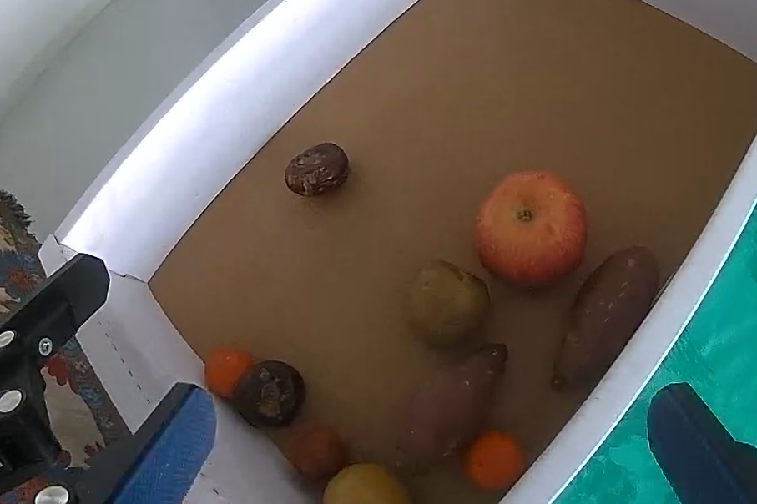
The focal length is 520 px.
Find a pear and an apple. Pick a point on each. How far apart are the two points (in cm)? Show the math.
Pear: pixel (446, 304), depth ≈ 30.5 cm
Apple: pixel (532, 227), depth ≈ 29.0 cm
Difference in the image plane ≈ 6.6 cm
Depth difference = 30.5 - 29.0 = 1.5 cm
Total distance = √(difference in the image plane² + depth difference²) = √(6.6² + 1.5²) = 6.8 cm
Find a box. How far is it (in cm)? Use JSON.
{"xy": [288, 0], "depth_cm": 34.3}
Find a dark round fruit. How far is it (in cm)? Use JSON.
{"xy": [271, 394], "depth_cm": 30.7}
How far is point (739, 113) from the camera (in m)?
0.333
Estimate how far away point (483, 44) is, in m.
0.397
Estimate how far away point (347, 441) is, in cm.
30.3
